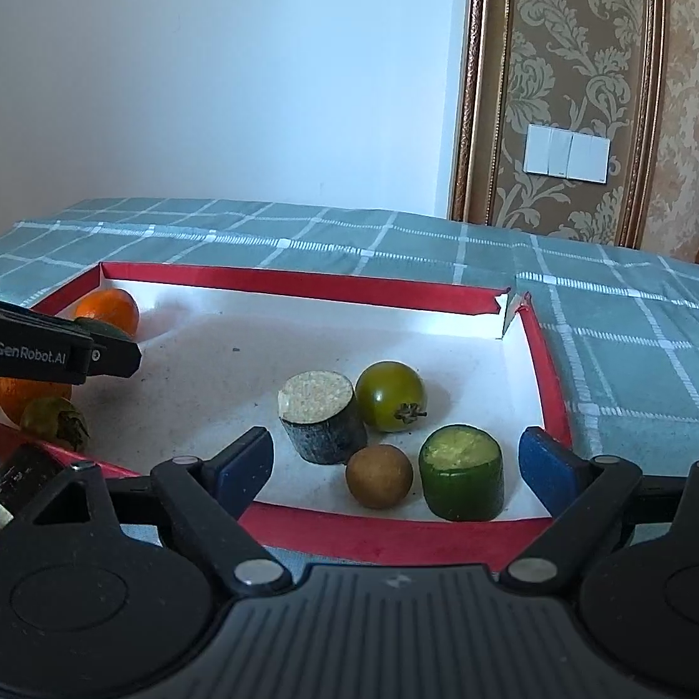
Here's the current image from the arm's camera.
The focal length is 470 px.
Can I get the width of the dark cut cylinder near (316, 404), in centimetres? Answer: 3.2cm
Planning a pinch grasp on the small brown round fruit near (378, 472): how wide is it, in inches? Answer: 1.0in
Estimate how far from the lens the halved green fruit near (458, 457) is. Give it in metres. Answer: 0.169m
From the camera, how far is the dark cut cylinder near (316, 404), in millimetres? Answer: 191mm
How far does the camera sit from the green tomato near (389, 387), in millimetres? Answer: 209mm
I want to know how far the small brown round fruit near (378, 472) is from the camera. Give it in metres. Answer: 0.172m
